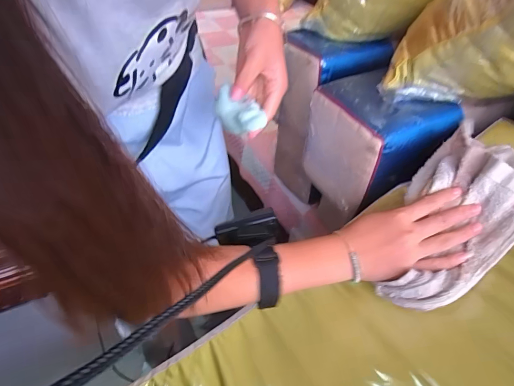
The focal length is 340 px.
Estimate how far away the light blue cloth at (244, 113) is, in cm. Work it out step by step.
Opposite edges: (217, 98), (264, 127)
True size ≈ 6.5 cm
Size in pixels = sqrt((264 - 217)^2 + (127 - 98)^2) = 55 px
Depth = focal length * true size / size in pixels = 340 * 6.5 / 55 = 40.2 cm
